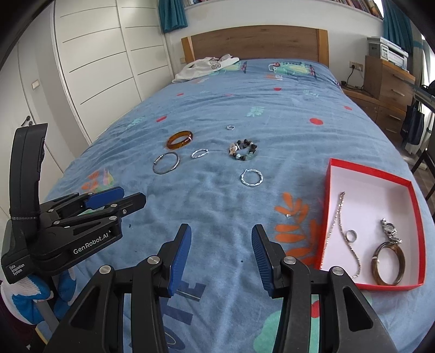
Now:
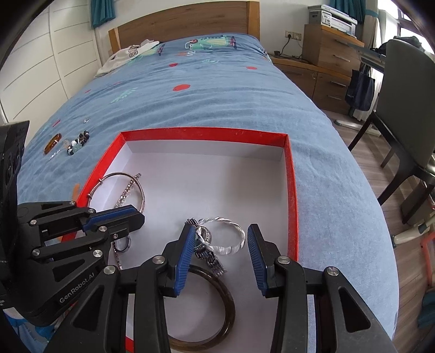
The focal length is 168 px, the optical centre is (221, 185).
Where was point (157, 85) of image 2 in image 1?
[289, 111]
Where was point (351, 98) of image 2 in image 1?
[406, 133]
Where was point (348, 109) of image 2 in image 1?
[401, 142]
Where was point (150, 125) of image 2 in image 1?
[324, 155]
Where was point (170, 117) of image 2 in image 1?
[335, 152]
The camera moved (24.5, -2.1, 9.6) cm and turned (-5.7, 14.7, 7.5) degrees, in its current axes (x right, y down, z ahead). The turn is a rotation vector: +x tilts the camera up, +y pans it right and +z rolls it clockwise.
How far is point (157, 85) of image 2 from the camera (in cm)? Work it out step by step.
In image 1: (289, 111)
Lens distortion: too large to triangulate
Depth by eye ≈ 39.9 cm
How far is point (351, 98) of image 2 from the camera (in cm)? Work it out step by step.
In image 1: (406, 133)
Lens distortion: too large to triangulate
Depth by eye ≈ 91.3 cm
